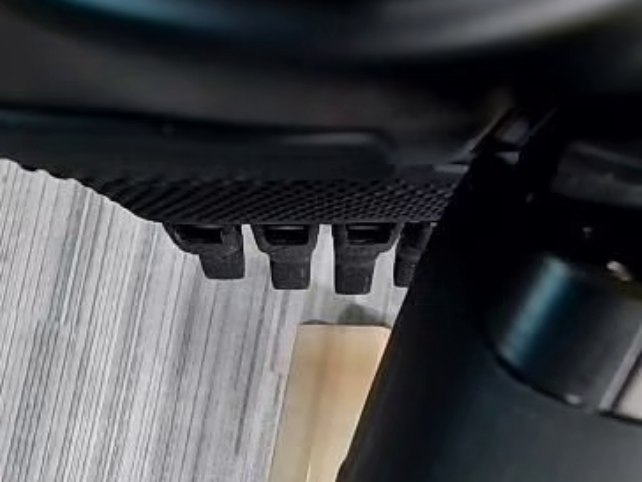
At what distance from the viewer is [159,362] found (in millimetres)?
702

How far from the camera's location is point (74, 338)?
62.9 cm

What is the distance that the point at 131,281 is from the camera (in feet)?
2.235

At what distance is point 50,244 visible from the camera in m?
0.618

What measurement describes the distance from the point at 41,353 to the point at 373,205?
0.614 metres

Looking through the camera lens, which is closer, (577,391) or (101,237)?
(577,391)

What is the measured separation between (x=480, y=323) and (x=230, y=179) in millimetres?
43

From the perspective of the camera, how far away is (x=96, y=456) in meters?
0.634

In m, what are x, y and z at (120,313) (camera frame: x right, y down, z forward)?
(-0.248, 0.092, 0.669)

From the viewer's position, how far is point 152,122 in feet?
0.216

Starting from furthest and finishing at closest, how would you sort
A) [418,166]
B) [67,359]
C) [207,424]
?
[207,424], [67,359], [418,166]

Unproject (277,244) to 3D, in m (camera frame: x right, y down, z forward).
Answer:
(-0.013, 0.002, 0.165)

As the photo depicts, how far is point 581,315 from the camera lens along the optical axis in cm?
6.1

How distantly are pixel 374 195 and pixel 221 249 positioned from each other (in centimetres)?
7.6

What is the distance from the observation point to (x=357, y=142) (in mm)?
66

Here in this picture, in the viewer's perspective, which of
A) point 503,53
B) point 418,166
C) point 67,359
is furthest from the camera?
point 67,359

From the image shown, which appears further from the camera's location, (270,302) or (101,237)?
(270,302)

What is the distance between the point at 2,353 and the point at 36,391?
55mm

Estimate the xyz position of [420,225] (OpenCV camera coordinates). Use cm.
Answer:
(2.5, -0.3, 13.7)

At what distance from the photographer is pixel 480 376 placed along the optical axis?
0.068 metres

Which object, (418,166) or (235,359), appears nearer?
(418,166)

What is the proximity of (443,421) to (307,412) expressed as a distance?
779mm

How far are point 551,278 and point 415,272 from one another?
2.2cm
